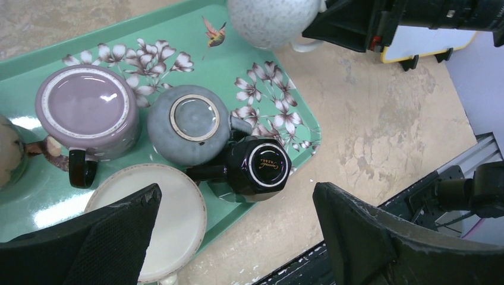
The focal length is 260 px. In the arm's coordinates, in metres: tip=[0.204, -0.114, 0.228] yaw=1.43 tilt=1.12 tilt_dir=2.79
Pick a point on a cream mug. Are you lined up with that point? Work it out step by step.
Cream mug: at (270, 22)
Spot straight below the gripper: (203, 196)
Error right in the image ≈ 0.053 m
Error up in the image ≈ 0.181 m
Image right, in the arm's axes = (cos(yaw), sin(yaw)) = (cos(1.43), sin(1.43)) = (0.140, 0.990)
Image up, in the arm's axes = (-sin(yaw), cos(yaw)) = (-0.990, 0.140)
Move = error right * image right + error up * image up = 0.053 * (0.140, 0.990) + 0.181 * (-0.990, 0.140) = (-0.172, 0.078) m
Goal = tip + move = (0.204, -0.114) + (-0.172, 0.078) = (0.032, -0.036) m
Distance to move = sqrt((-0.172)^2 + 0.078^2) = 0.189 m
Lined up (within 0.02 m)? 0.189 >= 0.02, so no
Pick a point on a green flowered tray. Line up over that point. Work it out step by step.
Green flowered tray: at (153, 47)
Spot straight below the gripper: (203, 196)
Error right in the image ≈ -0.062 m
Error up in the image ≈ 0.209 m
Image right, in the arm's axes = (cos(yaw), sin(yaw)) = (cos(1.43), sin(1.43)) = (0.140, 0.990)
Image up, in the arm's axes = (-sin(yaw), cos(yaw)) = (-0.990, 0.140)
Move = error right * image right + error up * image up = -0.062 * (0.140, 0.990) + 0.209 * (-0.990, 0.140) = (-0.216, -0.032) m
Goal = tip + move = (0.204, -0.114) + (-0.216, -0.032) = (-0.012, -0.146) m
Distance to move = sqrt((-0.216)^2 + (-0.032)^2) = 0.218 m
Lined up before the move (within 0.02 m)? 0.218 >= 0.02, so no
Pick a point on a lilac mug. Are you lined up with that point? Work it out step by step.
Lilac mug: at (86, 109)
Spot straight below the gripper: (203, 196)
Error right in the image ≈ -0.110 m
Error up in the image ≈ 0.076 m
Image right, in the arm's axes = (cos(yaw), sin(yaw)) = (cos(1.43), sin(1.43)) = (0.140, 0.990)
Image up, in the arm's axes = (-sin(yaw), cos(yaw)) = (-0.990, 0.140)
Move = error right * image right + error up * image up = -0.110 * (0.140, 0.990) + 0.076 * (-0.990, 0.140) = (-0.091, -0.098) m
Goal = tip + move = (0.204, -0.114) + (-0.091, -0.098) = (0.113, -0.212) m
Distance to move = sqrt((-0.091)^2 + (-0.098)^2) = 0.134 m
Lined up (within 0.02 m)? 0.134 >= 0.02, so no
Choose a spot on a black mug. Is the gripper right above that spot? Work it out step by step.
Black mug: at (251, 165)
Spot straight below the gripper: (203, 196)
Error right in the image ≈ 0.047 m
Error up in the image ≈ 0.031 m
Image right, in the arm's axes = (cos(yaw), sin(yaw)) = (cos(1.43), sin(1.43)) = (0.140, 0.990)
Image up, in the arm's axes = (-sin(yaw), cos(yaw)) = (-0.990, 0.140)
Move = error right * image right + error up * image up = 0.047 * (0.140, 0.990) + 0.031 * (-0.990, 0.140) = (-0.024, 0.051) m
Goal = tip + move = (0.204, -0.114) + (-0.024, 0.051) = (0.180, -0.063) m
Distance to move = sqrt((-0.024)^2 + 0.051^2) = 0.056 m
Lined up (within 0.02 m)? 0.056 >= 0.02, so no
